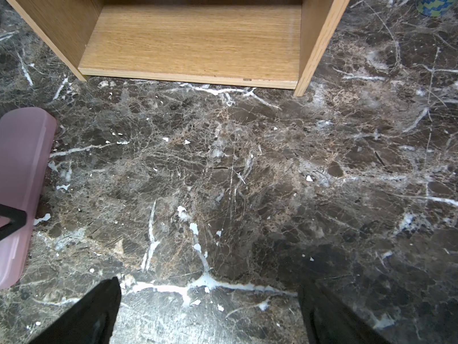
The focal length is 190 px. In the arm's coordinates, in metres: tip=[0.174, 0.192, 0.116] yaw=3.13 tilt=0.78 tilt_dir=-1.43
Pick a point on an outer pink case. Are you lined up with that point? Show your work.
Outer pink case: pixel (10, 183)
Going straight down, the gripper lands at: (223, 262)
Offset right in the picture ≈ -0.262 m
Offset up in the picture ≈ 0.081 m
Picture right, in the arm's axes = (cos(yaw), sin(yaw)) = (cos(3.13), sin(3.13)) = (-1.000, 0.012)
Picture up, in the arm's axes = (-sin(yaw), cos(yaw)) = (-0.012, -1.000)
Move = offset right × picture right + offset up × picture up = -0.262 × (-1.000, 0.012) + 0.081 × (-0.012, -1.000) = (0.261, -0.084) m
Target = tip + move = (0.174, 0.192) + (0.261, -0.084) = (0.435, 0.108) m
Distance to move = √(0.261² + (-0.084)²) = 0.274 m
Lined up (within 0.02 m)? 0.274 ≥ 0.02, so no
